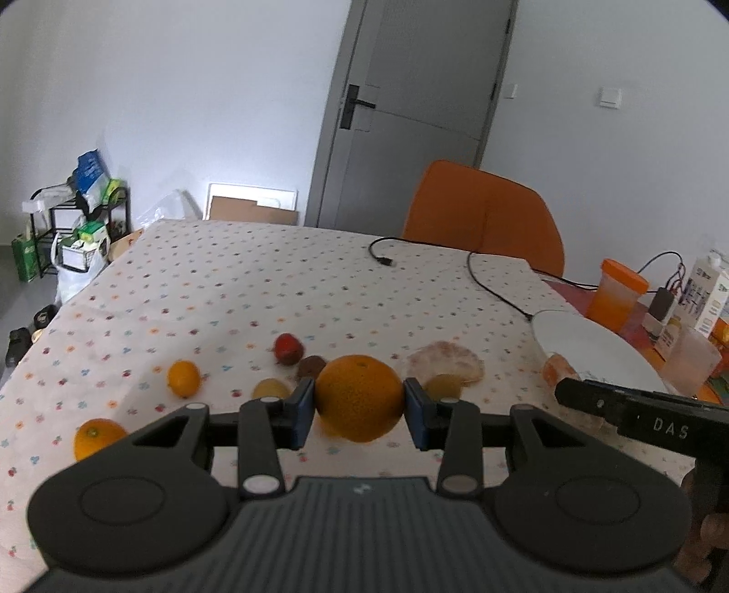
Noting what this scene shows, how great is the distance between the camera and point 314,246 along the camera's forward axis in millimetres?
484

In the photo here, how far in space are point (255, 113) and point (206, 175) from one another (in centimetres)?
39.5

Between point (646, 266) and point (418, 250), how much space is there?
787 mm

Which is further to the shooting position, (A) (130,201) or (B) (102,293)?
(A) (130,201)

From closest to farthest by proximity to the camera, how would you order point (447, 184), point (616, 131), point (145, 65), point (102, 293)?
point (102, 293)
point (447, 184)
point (616, 131)
point (145, 65)

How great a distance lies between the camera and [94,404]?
0.172 meters

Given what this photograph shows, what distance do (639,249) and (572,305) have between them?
21.68 inches

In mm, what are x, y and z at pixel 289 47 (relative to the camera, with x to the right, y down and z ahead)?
(-352, -1225, 1252)

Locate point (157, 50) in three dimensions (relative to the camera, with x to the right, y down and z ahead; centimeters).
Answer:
(-102.1, -126.3, 109.0)

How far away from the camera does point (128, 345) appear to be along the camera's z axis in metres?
0.229

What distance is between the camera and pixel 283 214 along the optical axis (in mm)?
1619

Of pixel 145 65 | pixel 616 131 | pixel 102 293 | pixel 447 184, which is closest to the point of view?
pixel 102 293

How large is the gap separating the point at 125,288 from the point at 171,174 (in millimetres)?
1512

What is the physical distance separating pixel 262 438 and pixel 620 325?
2.071ft

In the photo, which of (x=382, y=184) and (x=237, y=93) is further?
(x=382, y=184)

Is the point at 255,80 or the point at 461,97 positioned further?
the point at 461,97

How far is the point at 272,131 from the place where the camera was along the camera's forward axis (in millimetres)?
1461

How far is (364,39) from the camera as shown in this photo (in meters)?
1.268

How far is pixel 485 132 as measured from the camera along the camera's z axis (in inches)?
62.95

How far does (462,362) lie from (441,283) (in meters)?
0.190

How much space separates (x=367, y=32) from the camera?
1250 mm

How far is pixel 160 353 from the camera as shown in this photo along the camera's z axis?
234 millimetres

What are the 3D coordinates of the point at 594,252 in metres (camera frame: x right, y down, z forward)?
(0.805, -0.182, 0.973)
